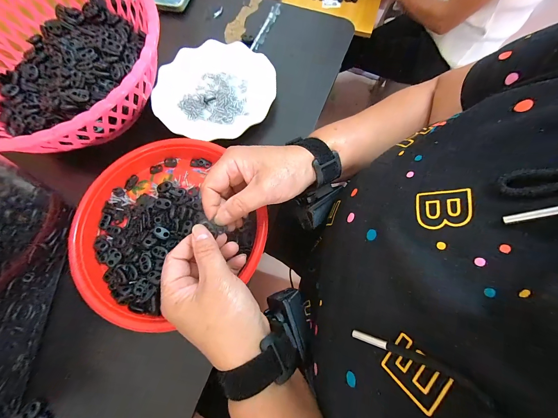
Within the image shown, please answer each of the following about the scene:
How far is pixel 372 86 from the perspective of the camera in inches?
50.60

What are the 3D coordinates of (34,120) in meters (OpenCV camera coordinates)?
(-0.326, -0.119, 0.331)

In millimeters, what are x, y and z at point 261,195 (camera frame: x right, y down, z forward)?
(-16, -12, 230)

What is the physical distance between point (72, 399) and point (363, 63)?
1.183 metres

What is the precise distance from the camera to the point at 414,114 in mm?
298

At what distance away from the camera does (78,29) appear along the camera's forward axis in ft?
1.222

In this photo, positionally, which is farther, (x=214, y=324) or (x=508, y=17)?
(x=508, y=17)

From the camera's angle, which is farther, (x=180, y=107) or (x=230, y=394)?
(x=180, y=107)

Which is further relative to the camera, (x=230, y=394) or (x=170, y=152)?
(x=170, y=152)

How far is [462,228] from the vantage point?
16.9 cm

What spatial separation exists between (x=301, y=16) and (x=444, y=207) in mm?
464

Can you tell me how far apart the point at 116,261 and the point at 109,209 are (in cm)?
8.0

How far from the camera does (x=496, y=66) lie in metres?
0.227

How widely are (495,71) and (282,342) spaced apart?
0.305 m

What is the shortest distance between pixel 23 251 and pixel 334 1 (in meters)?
0.996

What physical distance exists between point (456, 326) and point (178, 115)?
1.340 feet

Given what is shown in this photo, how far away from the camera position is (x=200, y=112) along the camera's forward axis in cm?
38.7

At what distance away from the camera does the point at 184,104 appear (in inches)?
15.24

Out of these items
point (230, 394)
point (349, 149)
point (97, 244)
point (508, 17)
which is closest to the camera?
point (230, 394)

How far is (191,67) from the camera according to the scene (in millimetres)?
408

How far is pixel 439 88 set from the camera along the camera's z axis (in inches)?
12.49

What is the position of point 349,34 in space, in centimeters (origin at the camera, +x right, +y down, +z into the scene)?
(13.2, -32.7, 46.3)

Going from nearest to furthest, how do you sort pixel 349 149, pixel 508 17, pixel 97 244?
pixel 349 149 → pixel 97 244 → pixel 508 17
